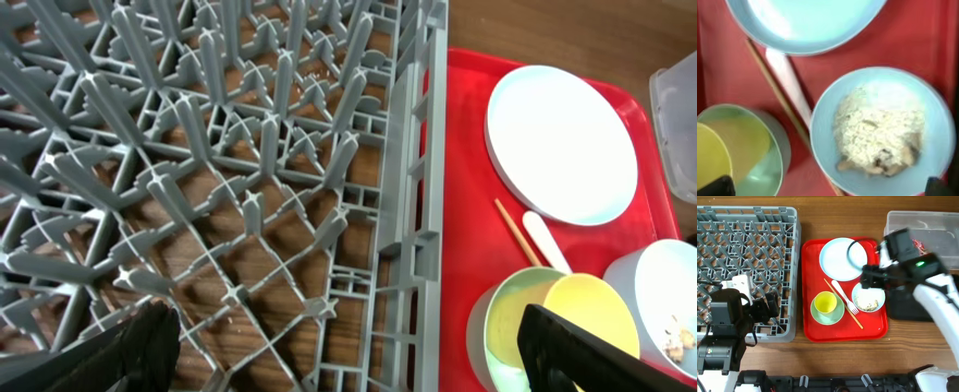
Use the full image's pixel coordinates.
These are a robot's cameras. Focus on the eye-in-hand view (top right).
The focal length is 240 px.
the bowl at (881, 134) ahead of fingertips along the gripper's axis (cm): 13.0
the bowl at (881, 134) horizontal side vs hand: right
